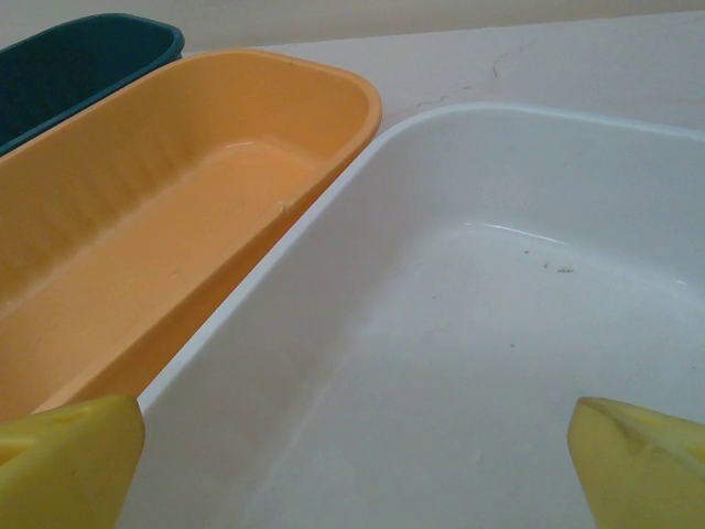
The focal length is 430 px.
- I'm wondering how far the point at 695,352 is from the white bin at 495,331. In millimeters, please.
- 71 millimeters
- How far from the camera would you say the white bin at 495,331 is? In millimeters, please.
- 181 millimeters
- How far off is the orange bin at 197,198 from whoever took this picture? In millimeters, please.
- 271 millimeters
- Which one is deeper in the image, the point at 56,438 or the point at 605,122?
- the point at 605,122
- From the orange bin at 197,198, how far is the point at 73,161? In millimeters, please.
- 69 millimeters
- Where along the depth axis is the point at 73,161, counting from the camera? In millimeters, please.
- 241 millimeters
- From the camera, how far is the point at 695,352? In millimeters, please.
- 158 millimeters
